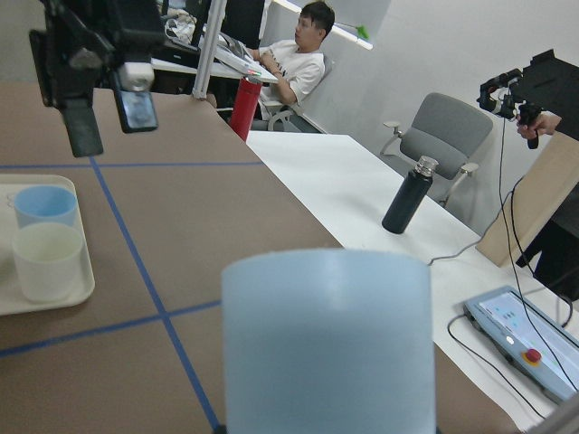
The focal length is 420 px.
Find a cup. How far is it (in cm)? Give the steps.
Pixel: (47, 249)
Opposite edges: (44, 223), (57, 299)
Apparent size = sqrt((57 - 44)^2 + (299 - 223)^2) = 77 px
Physical size: about 9.9 cm
Depth = focal length * physical size / apparent size = 420 * 9.9 / 77 = 54.0 cm
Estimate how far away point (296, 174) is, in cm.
127.2
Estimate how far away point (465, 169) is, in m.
2.352
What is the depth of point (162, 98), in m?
1.157
